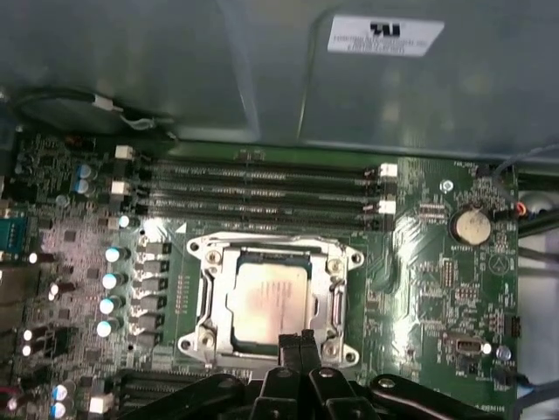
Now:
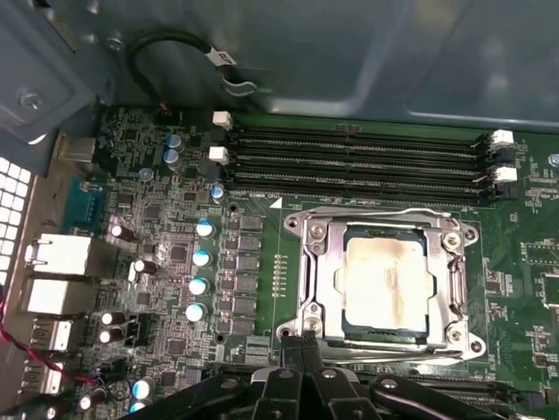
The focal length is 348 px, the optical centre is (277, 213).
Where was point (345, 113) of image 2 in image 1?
[247, 140]
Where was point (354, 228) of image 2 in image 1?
[248, 253]
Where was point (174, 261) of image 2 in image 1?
[90, 280]
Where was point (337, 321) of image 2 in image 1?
[227, 337]
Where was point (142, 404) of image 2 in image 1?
[61, 404]
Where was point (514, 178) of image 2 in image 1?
[393, 211]
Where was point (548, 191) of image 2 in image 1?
[436, 216]
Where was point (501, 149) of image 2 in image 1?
[384, 183]
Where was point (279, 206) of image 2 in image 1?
[183, 230]
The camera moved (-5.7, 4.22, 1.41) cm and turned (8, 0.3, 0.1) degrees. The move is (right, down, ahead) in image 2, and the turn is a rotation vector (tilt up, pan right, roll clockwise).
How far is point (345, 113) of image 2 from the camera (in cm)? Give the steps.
Same point in image 1: (247, 140)
Lens distortion: small
Corrected for the turn = (247, 140) rotated by (-8, -0.3, -0.1) degrees = (246, 190)
Disparity in x = 246 - 345 = -99 px
Pixels from centre = 246 - 277 = -31 px
Depth = (focal length * move right - pixels from centre * move ahead) / disparity = (348 * (-5.7) - (-31) * 1.41) / (-99) = (-1983.6 - (-43.71)) / (-99) = -1939.89 / (-99) = 19.6 cm
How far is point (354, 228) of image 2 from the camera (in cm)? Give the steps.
Same point in image 1: (248, 253)
Lens distortion: small
Corrected for the turn = (248, 253) rotated by (-8, -0.3, -0.1) degrees = (245, 303)
Disparity in x = 245 - 354 = -109 px
Pixels from centre = 245 - 277 = -32 px
Depth = (focal length * move right - pixels from centre * move ahead) / disparity = (348 * (-5.7) - (-32) * 1.41) / (-109) = (-1983.6 - (-45.12)) / (-109) = -1938.48 / (-109) = 17.8 cm
